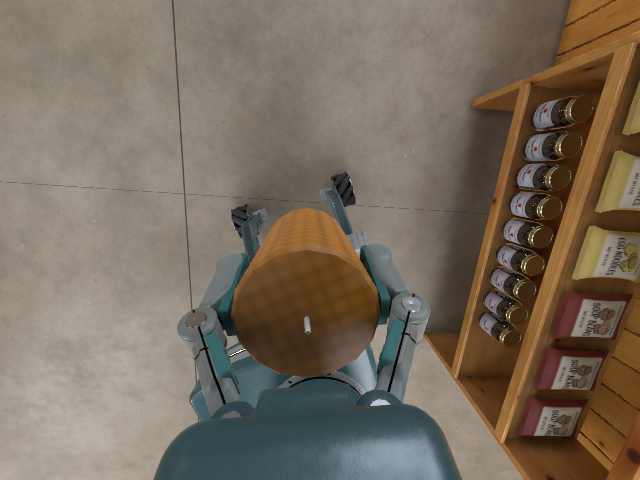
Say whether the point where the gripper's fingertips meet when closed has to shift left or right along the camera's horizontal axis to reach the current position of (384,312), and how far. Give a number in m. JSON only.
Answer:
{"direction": "right", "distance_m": 0.031}

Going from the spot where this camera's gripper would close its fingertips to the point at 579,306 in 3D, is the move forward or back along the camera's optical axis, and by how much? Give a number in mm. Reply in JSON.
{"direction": "forward", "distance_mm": 556}

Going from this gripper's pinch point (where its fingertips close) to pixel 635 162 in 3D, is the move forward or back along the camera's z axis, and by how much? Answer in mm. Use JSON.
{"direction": "forward", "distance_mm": 462}

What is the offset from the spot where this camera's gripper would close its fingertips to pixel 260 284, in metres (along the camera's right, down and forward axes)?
(-0.014, 0.001, -0.031)

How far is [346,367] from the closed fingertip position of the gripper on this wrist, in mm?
327

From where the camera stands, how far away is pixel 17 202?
3.596 feet

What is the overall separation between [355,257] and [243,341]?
0.05 m

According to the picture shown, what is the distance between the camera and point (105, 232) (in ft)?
3.76

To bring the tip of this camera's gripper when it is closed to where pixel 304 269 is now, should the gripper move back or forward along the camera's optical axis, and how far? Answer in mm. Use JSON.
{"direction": "back", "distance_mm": 32}

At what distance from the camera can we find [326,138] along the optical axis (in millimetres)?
1089

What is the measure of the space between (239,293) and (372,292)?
1.81 inches

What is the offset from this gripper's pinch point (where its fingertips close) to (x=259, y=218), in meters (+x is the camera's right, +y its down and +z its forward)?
(-0.232, -0.099, 0.905)

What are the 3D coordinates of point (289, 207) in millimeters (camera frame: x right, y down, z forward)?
(-136, -145, 1157)

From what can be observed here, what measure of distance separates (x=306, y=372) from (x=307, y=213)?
8.0 cm

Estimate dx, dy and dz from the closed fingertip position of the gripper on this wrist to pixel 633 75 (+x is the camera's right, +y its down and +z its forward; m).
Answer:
(0.683, -0.369, 0.441)

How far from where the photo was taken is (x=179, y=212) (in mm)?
1140

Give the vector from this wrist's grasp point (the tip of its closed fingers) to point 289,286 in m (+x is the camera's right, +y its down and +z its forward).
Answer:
(-0.004, 0.002, -0.030)

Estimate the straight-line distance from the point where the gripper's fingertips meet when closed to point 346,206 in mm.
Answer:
1070

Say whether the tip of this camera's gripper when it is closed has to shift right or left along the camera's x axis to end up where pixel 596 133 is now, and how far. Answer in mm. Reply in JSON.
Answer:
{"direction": "right", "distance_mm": 633}

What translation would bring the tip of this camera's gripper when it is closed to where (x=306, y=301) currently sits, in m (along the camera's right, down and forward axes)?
(0.002, 0.008, -0.029)
